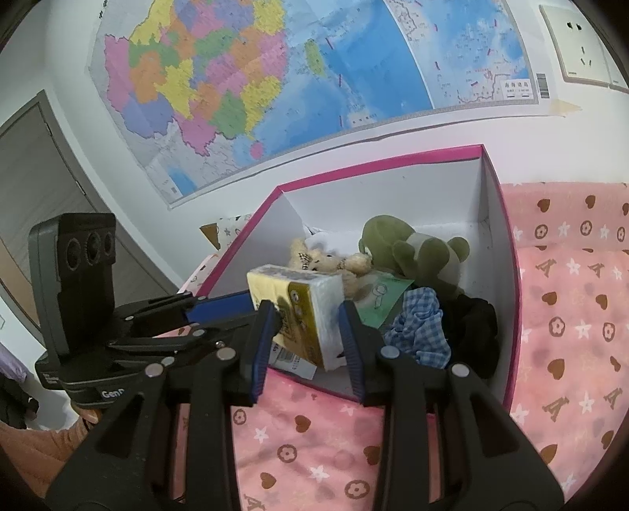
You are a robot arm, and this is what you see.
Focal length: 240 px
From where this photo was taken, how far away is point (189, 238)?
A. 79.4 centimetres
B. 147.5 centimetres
A
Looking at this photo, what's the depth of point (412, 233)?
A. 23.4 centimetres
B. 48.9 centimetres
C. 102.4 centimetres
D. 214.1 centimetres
A
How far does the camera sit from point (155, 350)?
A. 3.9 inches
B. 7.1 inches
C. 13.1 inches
A
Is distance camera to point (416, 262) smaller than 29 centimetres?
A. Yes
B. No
A
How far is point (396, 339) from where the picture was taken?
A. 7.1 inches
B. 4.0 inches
A
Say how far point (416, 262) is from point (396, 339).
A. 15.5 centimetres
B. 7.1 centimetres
B
